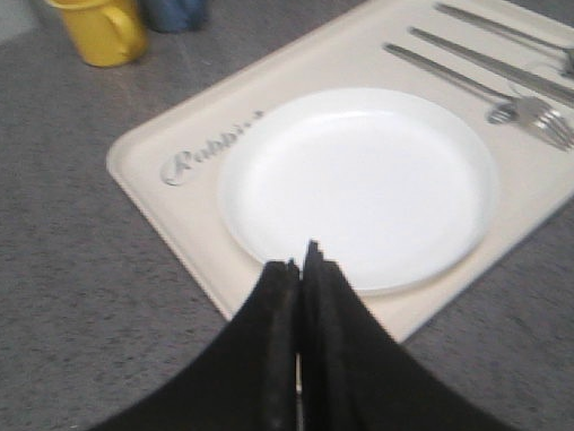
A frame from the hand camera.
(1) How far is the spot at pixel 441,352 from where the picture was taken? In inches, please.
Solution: about 12.0 inches
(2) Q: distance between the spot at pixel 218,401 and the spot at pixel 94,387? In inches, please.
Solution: about 11.1 inches
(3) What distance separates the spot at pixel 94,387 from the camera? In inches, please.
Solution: about 12.7 inches
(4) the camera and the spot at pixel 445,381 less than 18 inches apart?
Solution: yes
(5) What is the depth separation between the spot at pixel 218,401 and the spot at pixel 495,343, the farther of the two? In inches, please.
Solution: about 9.2 inches
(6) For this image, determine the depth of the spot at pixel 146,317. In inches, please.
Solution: about 13.6 inches
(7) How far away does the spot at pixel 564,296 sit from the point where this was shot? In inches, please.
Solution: about 12.4 inches
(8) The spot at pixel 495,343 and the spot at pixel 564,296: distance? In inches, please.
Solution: about 2.0 inches
